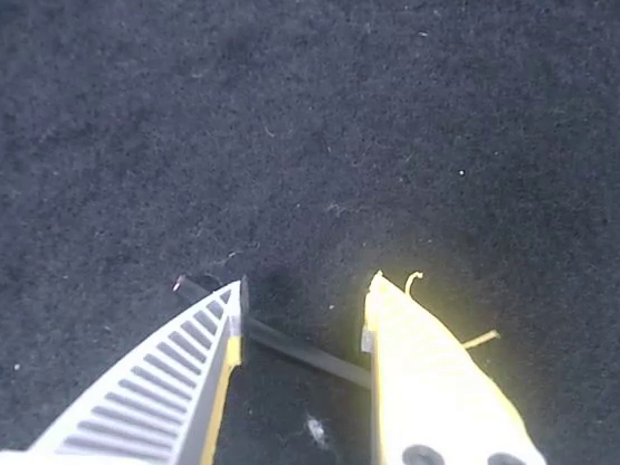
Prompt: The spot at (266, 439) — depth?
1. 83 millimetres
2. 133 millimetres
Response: 2

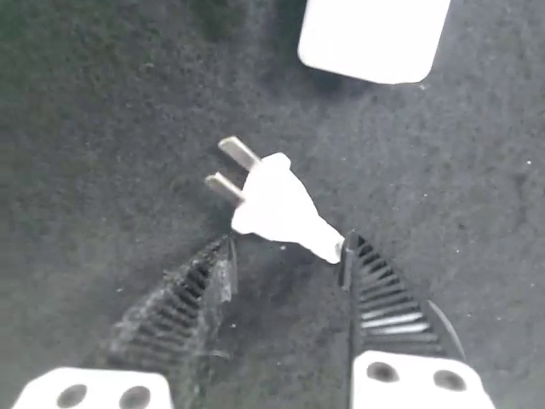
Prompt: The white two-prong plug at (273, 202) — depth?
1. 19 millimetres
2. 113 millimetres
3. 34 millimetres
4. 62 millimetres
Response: 2

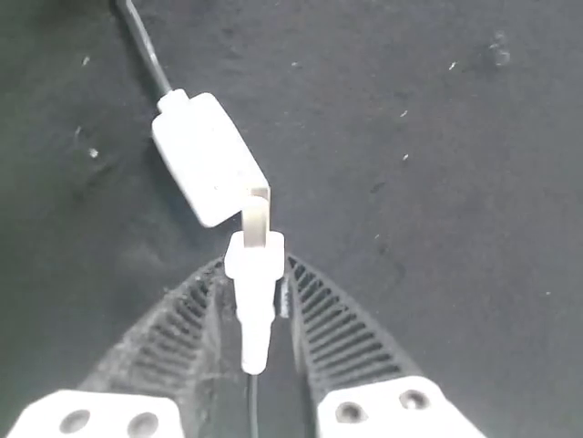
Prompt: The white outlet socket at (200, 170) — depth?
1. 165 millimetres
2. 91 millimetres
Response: 1

